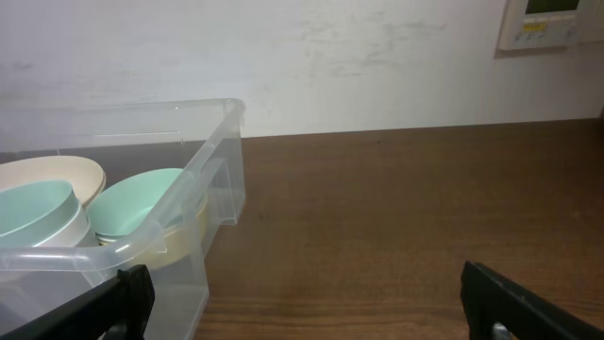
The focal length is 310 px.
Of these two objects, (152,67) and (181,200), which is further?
(152,67)

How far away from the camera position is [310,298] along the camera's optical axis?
28.3 cm

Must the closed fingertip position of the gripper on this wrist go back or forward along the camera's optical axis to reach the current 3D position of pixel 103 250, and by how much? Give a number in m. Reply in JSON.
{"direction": "forward", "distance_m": 0.070}

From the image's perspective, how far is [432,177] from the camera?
448mm

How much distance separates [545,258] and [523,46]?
38.8cm

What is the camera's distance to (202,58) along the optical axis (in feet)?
1.83

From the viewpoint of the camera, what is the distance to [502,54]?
0.53 m

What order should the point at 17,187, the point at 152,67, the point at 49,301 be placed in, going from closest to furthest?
the point at 49,301 < the point at 17,187 < the point at 152,67

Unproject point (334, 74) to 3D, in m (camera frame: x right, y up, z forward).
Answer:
(0.065, 0.174, 0.563)

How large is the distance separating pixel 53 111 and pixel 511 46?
2.347 ft

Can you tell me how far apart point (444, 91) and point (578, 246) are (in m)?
0.34

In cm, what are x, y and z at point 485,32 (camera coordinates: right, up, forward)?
(31.8, 23.3, 51.8)

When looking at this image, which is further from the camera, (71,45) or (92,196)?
(71,45)

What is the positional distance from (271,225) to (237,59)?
331 mm

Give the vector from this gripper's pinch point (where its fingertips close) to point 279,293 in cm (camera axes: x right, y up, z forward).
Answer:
(-1.8, -8.4, 19.6)

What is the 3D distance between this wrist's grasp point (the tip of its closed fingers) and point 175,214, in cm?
13.7

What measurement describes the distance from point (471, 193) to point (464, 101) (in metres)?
0.25

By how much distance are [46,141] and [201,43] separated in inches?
11.21

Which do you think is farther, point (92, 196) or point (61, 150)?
point (61, 150)

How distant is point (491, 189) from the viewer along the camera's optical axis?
412 millimetres

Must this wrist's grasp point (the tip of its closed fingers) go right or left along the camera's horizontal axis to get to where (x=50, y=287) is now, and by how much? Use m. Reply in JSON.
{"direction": "left", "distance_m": 0.154}

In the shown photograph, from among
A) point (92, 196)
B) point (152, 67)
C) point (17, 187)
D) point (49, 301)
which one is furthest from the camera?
point (152, 67)

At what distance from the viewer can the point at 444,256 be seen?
31.6cm

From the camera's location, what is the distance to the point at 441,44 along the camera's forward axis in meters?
0.53

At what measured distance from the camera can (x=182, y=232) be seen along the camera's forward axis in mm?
234

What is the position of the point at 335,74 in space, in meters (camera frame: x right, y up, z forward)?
(0.067, 0.174, 0.563)

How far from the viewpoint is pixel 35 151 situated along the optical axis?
446 mm
